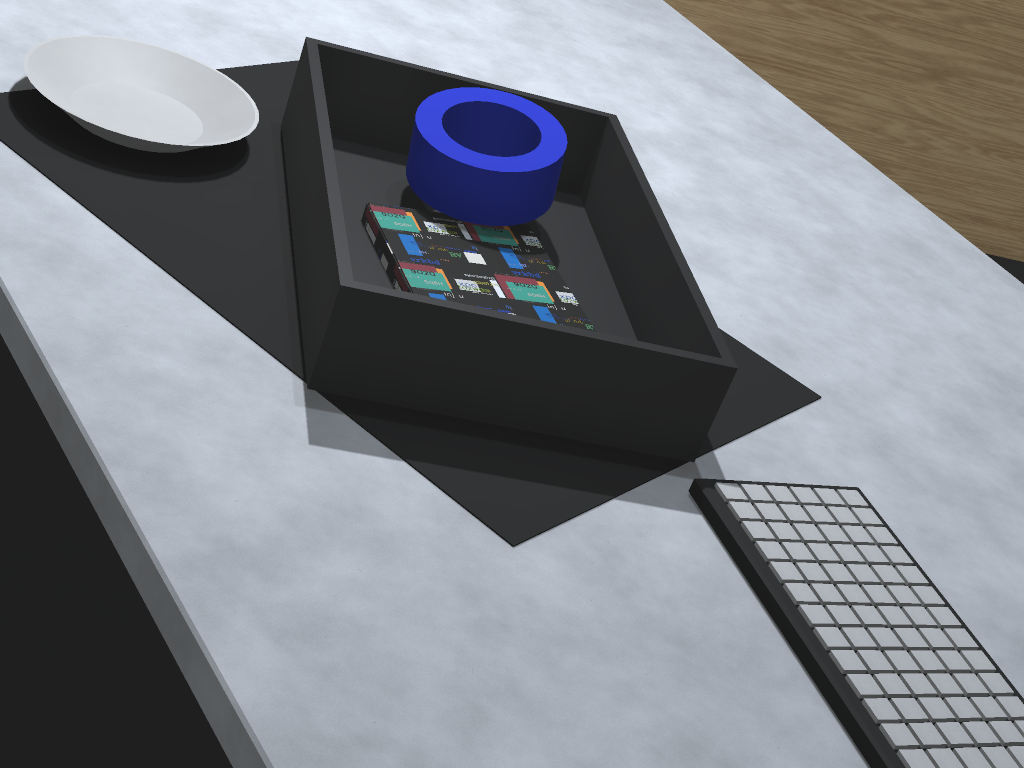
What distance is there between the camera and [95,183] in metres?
1.17

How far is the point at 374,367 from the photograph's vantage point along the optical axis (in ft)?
3.41

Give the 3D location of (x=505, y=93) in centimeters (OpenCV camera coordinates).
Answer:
(-0.5, -22.4, 132.1)

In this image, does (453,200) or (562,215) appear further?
(562,215)

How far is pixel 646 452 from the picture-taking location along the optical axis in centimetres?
110.7

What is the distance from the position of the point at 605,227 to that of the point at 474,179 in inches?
5.69

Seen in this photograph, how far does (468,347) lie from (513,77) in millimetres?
630

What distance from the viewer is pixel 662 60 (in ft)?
5.91

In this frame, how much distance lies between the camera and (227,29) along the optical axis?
4.861 feet

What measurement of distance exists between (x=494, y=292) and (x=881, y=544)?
314mm

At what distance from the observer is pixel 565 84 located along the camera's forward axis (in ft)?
5.39

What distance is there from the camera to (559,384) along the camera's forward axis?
106.7 cm

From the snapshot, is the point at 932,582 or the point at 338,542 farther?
the point at 932,582

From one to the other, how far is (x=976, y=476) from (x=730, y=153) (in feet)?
1.66

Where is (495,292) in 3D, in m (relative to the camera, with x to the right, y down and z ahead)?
(-0.011, -0.063, 1.186)

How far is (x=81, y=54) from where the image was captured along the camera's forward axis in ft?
4.26

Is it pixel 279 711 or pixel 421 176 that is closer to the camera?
pixel 279 711

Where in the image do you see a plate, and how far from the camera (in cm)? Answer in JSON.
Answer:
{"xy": [140, 93], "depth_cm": 130.4}
